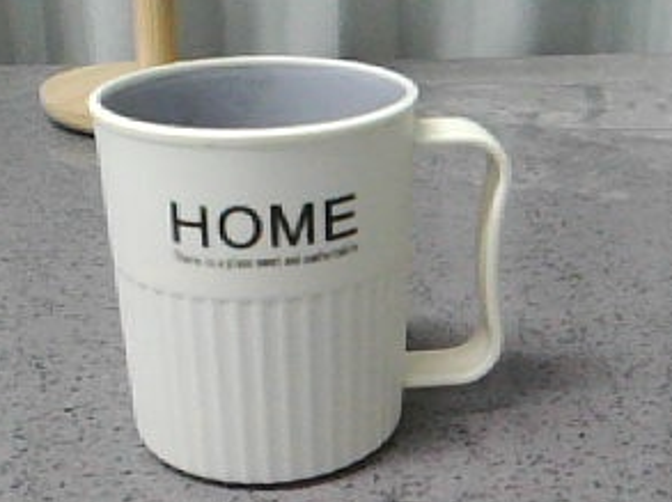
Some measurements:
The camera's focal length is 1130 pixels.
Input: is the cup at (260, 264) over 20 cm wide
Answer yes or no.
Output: No.
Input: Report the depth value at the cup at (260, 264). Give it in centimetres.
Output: 26.8
